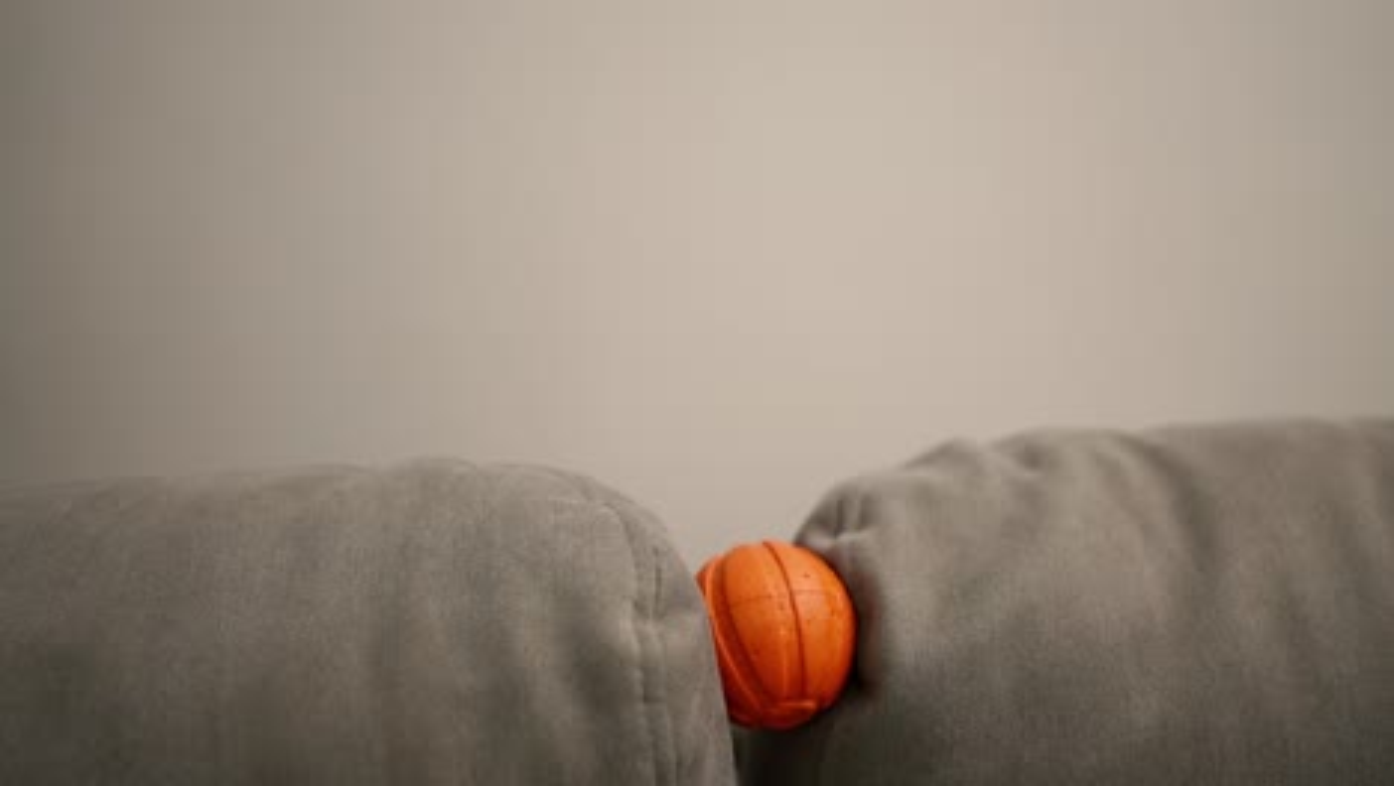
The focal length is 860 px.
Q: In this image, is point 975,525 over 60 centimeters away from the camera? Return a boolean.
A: False
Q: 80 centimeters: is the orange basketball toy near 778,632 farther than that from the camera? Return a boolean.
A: False
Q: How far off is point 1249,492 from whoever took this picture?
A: 35.2 centimeters
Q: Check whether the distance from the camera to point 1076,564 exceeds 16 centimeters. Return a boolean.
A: True
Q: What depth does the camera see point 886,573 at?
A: 32.8 centimeters
